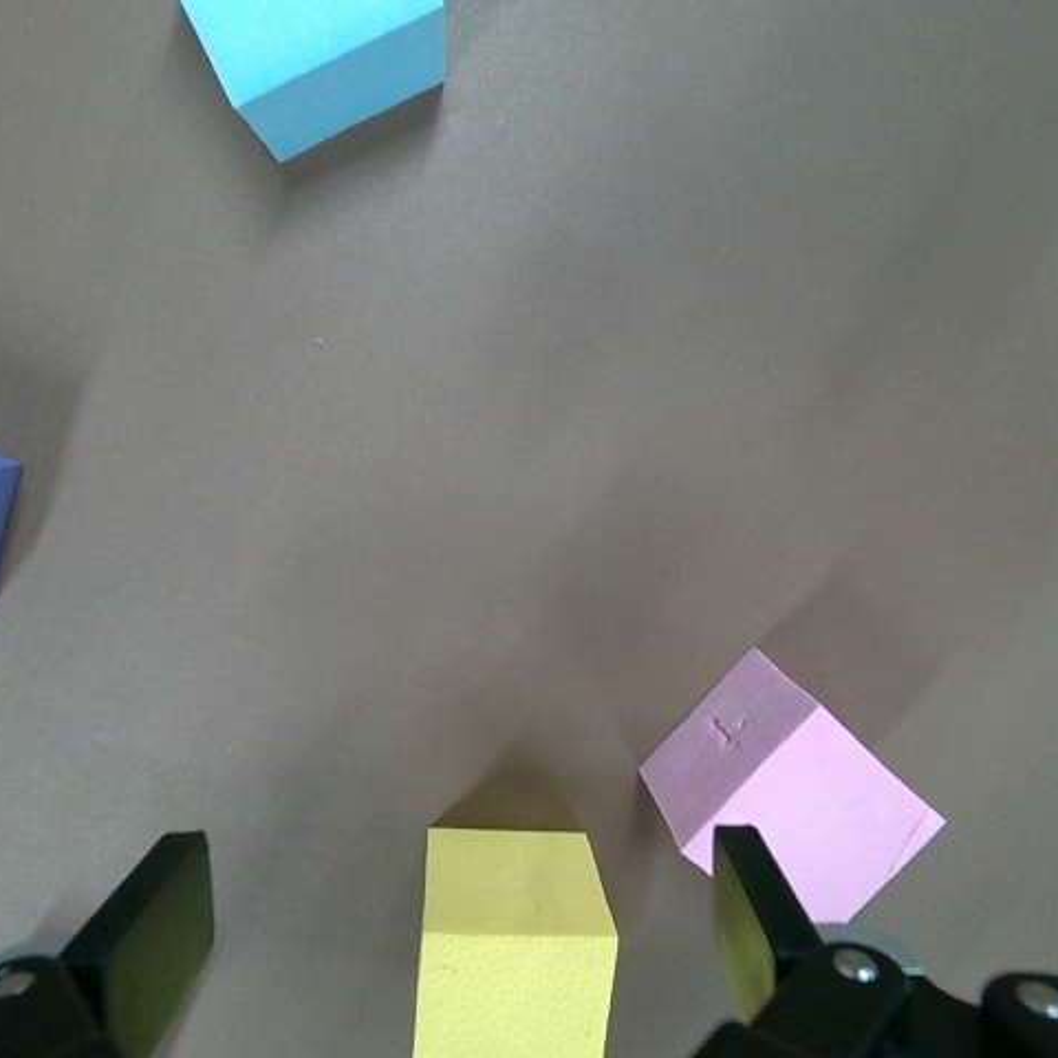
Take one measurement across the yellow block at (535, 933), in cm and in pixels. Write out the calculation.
Actual size ≈ 6.1 cm
Edges: (422, 927), (618, 939)
Size in pixels = √((618 - 422)² + (939 - 927)²) = 196 px
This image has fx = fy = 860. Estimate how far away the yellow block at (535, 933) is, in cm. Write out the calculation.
Depth = focal length · actual size / size in pixels = 860 · 6.1 / 196 = 26.8 cm
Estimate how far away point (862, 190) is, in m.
0.287
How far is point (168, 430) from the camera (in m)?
0.283
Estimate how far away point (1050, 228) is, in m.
0.294
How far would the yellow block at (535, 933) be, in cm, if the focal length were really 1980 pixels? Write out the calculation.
Depth = focal length · actual size / size in pixels = 1980 · 6.1 / 196 = 61.6 cm
